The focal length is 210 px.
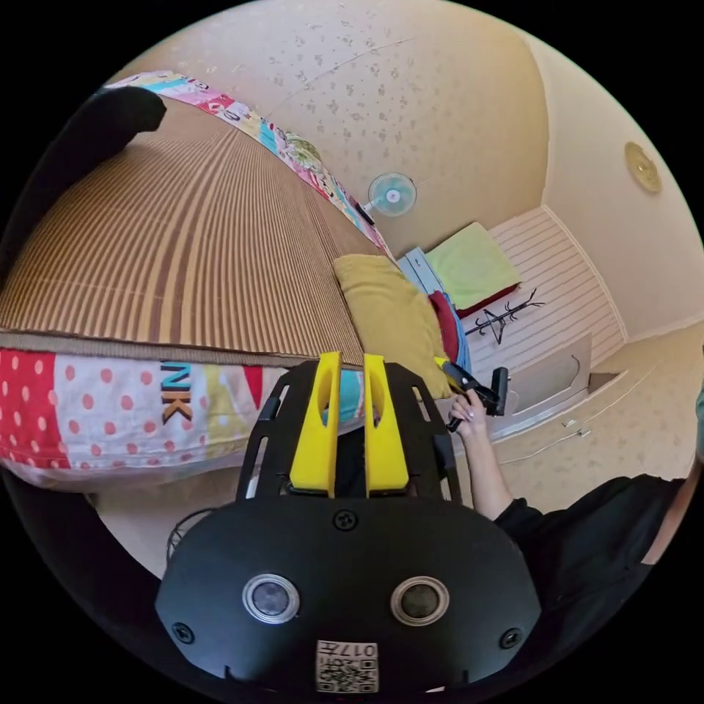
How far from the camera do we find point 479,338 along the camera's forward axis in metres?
2.038

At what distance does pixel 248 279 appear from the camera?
0.200 metres

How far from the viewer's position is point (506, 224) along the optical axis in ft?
6.095

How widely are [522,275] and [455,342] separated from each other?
2.174 m

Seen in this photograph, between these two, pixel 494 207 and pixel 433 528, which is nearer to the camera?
pixel 433 528

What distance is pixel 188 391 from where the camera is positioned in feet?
0.369

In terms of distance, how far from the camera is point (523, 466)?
2.989 feet

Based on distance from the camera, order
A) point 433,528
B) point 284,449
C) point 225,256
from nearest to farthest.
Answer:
point 433,528 < point 284,449 < point 225,256

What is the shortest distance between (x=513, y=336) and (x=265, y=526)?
2533mm

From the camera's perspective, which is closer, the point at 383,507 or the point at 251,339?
the point at 383,507

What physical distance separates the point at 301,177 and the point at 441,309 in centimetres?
74.8

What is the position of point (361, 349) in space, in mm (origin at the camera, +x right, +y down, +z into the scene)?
(13, -14, 344)

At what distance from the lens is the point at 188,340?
121mm

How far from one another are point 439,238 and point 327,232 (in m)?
2.086

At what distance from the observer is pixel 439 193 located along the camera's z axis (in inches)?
56.61

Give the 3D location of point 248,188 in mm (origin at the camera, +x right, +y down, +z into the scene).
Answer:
(-198, -315, 275)

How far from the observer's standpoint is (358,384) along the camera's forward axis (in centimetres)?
30.0

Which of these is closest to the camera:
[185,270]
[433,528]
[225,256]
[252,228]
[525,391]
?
[433,528]

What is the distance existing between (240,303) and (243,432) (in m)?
0.117

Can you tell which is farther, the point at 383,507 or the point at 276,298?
the point at 276,298

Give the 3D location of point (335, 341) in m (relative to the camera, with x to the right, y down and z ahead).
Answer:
(-0.026, -0.023, 0.289)

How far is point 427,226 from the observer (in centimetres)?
181.3

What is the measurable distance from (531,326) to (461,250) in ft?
3.724
